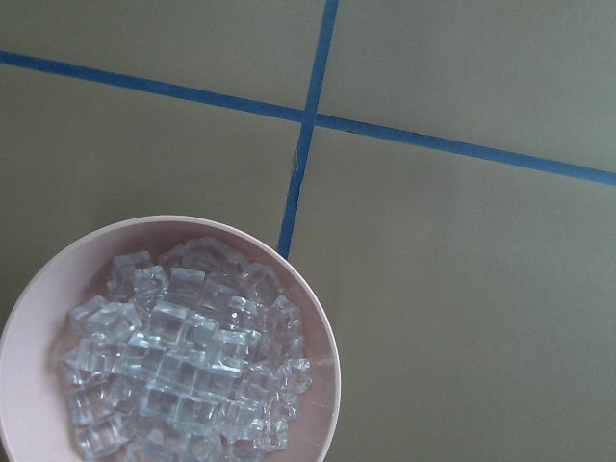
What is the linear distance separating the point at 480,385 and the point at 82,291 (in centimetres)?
31.6

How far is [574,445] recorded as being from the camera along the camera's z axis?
370 millimetres

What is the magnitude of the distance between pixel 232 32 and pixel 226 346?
9.72 inches

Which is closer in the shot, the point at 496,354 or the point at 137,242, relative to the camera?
the point at 137,242

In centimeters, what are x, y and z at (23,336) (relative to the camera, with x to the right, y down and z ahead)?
(-17.4, 6.5, 27.0)

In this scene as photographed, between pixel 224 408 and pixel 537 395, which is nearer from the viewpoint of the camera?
pixel 224 408

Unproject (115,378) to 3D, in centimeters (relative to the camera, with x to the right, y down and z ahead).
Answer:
(-13.0, 10.0, 29.8)

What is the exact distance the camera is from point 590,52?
0.372 metres

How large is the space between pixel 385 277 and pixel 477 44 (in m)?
0.208

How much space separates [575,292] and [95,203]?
40.0 cm

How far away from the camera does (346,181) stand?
0.364 meters

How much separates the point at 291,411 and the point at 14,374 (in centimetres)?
17.6

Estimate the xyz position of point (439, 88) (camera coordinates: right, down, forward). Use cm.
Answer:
(10.7, -11.7, 36.7)

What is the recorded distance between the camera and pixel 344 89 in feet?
1.196

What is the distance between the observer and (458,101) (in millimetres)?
368

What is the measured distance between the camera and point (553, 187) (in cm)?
37.0

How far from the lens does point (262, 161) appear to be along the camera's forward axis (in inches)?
14.23

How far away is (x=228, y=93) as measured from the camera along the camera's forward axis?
361mm

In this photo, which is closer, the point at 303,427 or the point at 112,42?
the point at 303,427

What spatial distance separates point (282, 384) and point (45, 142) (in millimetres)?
266

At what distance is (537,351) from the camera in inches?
14.54
